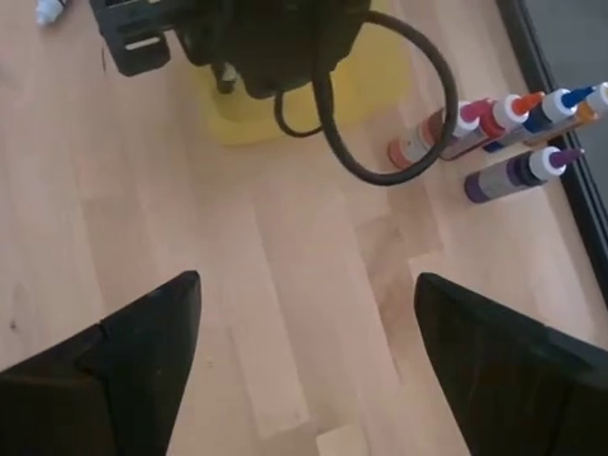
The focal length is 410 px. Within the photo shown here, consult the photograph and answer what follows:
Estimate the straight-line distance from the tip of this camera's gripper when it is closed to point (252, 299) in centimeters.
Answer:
26.2

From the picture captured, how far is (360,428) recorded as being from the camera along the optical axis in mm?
379

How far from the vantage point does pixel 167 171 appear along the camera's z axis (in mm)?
354

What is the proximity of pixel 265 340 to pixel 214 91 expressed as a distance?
9.22 inches

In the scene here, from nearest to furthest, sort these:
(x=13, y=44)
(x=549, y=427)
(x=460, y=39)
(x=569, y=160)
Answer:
(x=549, y=427) < (x=13, y=44) < (x=569, y=160) < (x=460, y=39)

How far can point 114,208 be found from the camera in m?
0.33

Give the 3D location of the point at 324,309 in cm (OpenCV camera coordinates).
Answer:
(1.9, 7.6, 38.6)

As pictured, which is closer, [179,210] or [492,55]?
[179,210]

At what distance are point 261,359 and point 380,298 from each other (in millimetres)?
131

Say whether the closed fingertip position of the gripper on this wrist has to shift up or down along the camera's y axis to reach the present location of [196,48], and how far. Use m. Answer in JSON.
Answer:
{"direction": "up", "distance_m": 0.139}

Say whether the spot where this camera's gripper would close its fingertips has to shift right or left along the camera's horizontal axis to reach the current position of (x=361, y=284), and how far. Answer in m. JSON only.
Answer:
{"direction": "right", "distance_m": 0.053}

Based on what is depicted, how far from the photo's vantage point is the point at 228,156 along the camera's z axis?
0.38 meters

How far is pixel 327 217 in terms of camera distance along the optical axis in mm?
403

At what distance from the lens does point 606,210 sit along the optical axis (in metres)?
0.50

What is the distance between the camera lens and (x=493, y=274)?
46.2 cm

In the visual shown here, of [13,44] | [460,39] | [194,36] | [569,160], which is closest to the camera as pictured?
[194,36]

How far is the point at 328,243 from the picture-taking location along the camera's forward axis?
0.40m

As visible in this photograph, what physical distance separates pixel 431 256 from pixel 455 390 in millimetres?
360

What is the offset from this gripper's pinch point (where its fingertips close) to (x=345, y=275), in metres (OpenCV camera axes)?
(0.036, 0.028, 0.290)

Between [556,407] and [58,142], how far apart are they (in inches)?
14.53

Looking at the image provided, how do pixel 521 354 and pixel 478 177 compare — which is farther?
pixel 478 177

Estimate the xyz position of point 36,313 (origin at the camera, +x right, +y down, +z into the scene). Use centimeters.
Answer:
(-20.6, 6.6, 29.9)

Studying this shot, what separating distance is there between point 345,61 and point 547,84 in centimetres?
26.2

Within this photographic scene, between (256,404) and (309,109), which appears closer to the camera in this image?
(256,404)

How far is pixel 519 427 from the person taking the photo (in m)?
0.07

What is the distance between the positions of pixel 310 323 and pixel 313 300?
0.068 feet

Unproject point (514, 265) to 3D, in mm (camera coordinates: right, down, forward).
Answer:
(235, 42, 475)
